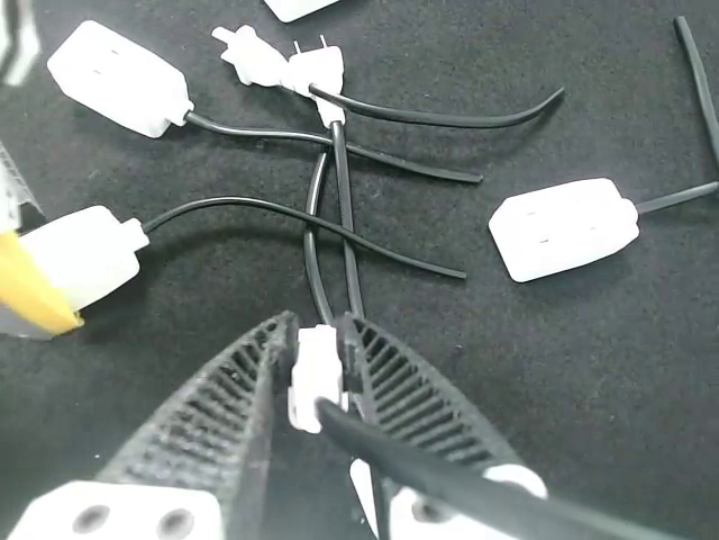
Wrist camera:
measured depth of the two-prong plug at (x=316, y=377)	117 mm
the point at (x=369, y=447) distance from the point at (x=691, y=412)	154 mm
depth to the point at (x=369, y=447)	89 mm
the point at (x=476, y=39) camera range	245 mm
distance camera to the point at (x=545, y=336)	194 mm
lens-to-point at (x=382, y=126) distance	227 mm
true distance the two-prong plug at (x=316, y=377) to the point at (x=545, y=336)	112 mm
